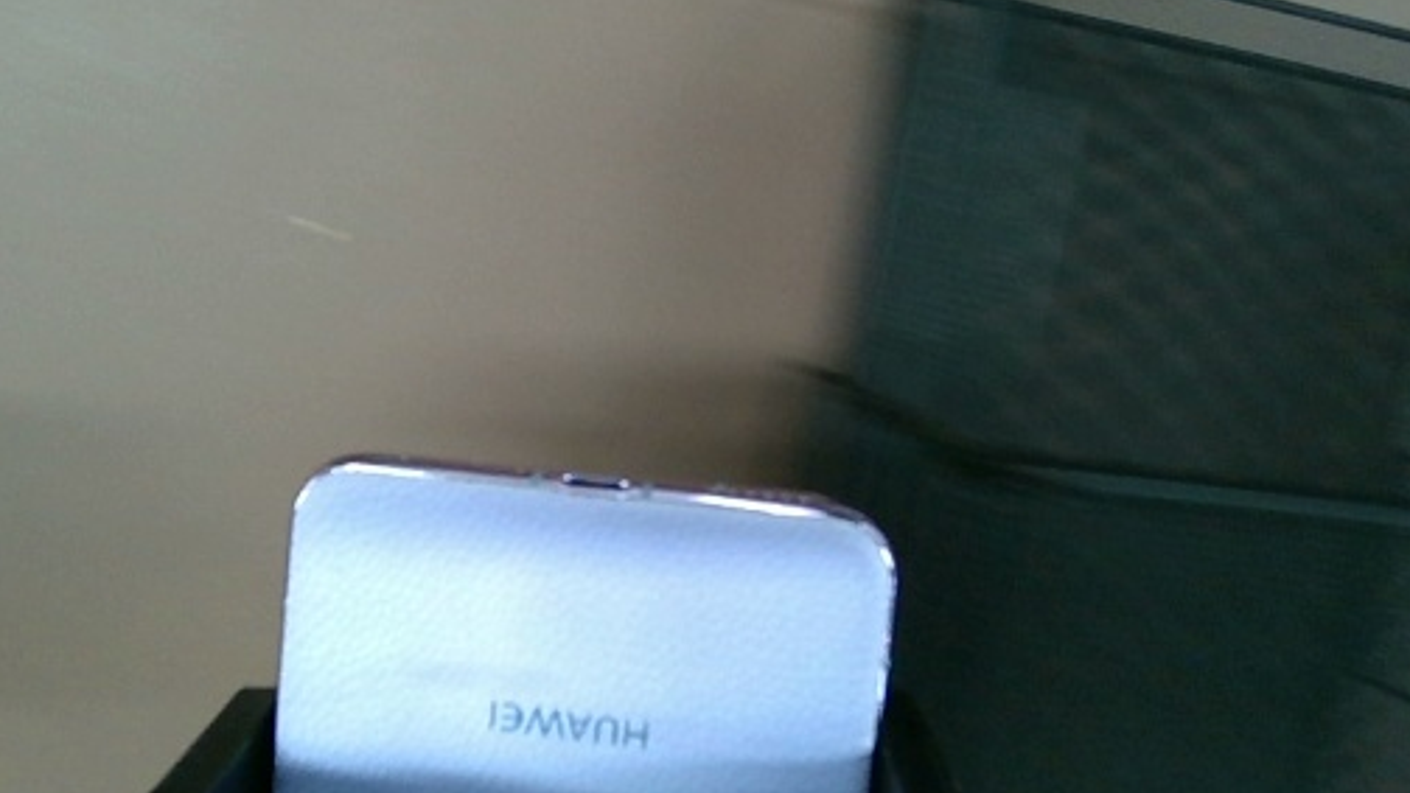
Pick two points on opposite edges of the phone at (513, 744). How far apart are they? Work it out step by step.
Real size ≈ 7.3 cm
Edge pixels: (278, 725), (867, 775)
Size in pixels = sqrt((867 - 278)^2 + (775 - 725)^2) = 591 px
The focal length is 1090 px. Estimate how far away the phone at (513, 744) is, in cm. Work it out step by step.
Depth = focal length * real size / size in pixels = 1090 * 7.3 / 591 = 13.5 cm
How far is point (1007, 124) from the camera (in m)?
0.378
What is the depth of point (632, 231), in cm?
36.4
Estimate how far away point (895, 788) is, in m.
0.125
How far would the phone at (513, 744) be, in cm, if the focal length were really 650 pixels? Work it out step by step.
Depth = focal length * real size / size in pixels = 650 * 7.3 / 591 = 8.0 cm
